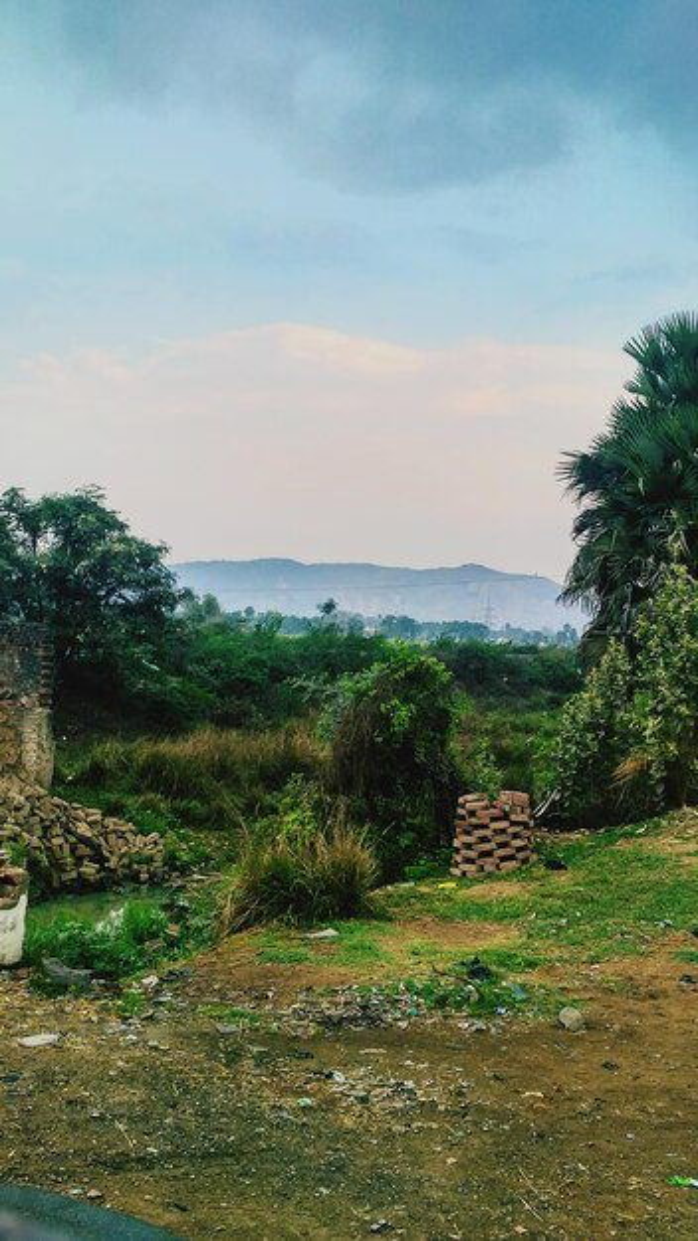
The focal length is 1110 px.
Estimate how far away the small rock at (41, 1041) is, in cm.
565.2
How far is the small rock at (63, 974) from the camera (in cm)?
706.6
